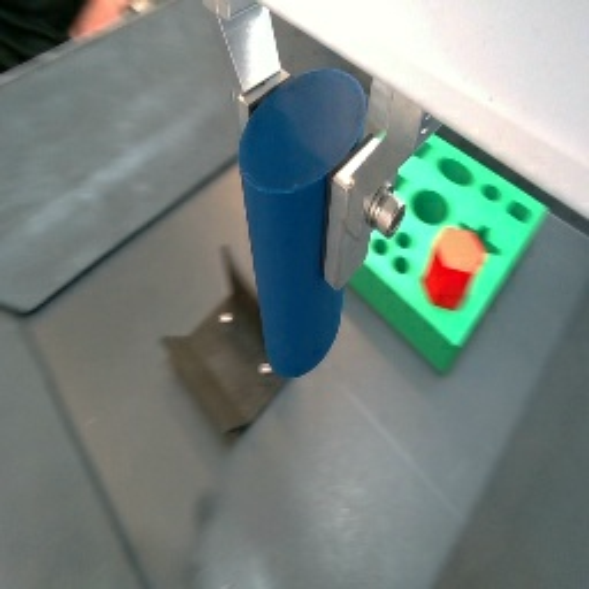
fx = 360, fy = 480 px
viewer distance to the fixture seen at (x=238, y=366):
16.8 in
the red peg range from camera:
14.5 in
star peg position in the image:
not in this picture
